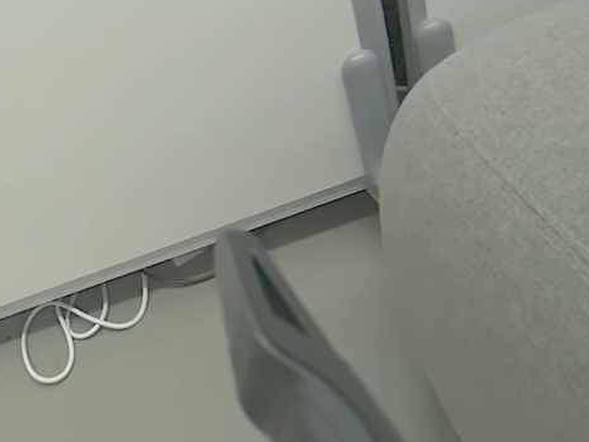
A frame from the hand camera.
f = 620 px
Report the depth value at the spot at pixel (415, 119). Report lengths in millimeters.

The spot at pixel (415, 119) sits about 447 mm away.

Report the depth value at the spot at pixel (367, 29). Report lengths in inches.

Around 27.6 in.

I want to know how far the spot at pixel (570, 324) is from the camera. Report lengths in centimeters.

Close to 29.9 cm.

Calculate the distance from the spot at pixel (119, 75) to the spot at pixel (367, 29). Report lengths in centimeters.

Straight line: 26.8 cm.

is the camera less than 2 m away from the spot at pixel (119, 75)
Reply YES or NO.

YES

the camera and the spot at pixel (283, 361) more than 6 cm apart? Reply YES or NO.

YES

